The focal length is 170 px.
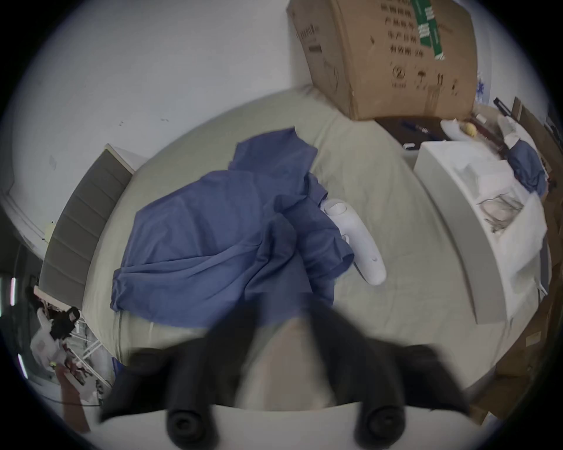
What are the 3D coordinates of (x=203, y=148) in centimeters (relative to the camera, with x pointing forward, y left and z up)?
(54.4, 29.2, 28.8)

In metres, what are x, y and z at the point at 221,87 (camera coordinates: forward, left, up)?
(0.687, 0.335, 0.773)

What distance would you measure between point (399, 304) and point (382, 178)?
0.663 ft

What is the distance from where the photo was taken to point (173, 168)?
0.559 metres

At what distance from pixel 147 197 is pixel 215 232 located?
518mm

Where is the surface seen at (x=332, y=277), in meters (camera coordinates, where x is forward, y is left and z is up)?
(0.184, -0.061, -0.061)

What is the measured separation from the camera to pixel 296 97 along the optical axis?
1.914 ft

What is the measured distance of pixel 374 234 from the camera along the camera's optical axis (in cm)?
20.6

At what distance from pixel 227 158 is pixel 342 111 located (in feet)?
1.230

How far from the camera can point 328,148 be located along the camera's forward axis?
1.061ft

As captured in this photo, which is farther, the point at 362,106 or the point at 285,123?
the point at 285,123

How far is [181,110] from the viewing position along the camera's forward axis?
751mm

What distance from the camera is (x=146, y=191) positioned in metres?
0.565

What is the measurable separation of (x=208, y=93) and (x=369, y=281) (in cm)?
110.8

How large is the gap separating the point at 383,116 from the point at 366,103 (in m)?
0.071

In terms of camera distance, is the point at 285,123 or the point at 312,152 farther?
the point at 285,123

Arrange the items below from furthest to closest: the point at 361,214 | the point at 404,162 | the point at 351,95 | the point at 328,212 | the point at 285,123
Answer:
the point at 285,123
the point at 351,95
the point at 404,162
the point at 361,214
the point at 328,212

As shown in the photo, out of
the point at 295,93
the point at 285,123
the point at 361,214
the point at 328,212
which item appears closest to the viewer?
the point at 328,212

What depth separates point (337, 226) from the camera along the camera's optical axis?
19.8 centimetres

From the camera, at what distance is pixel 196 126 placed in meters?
0.856

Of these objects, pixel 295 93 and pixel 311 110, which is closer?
pixel 311 110

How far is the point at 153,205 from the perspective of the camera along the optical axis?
42.9 cm

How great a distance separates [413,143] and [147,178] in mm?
1081
